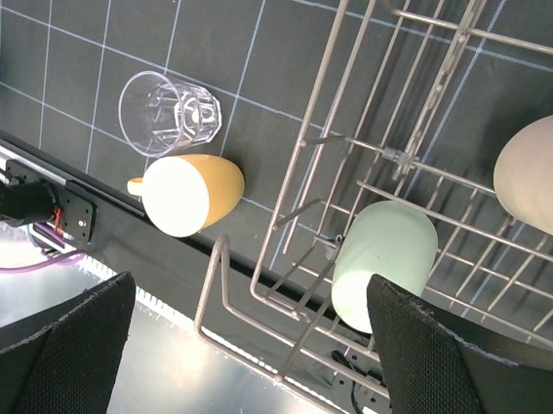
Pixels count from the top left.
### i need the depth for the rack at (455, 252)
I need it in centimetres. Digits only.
37.5

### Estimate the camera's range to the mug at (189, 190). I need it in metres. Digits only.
0.370

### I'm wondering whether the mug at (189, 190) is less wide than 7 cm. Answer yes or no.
No.

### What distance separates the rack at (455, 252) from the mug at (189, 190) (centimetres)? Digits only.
26.9

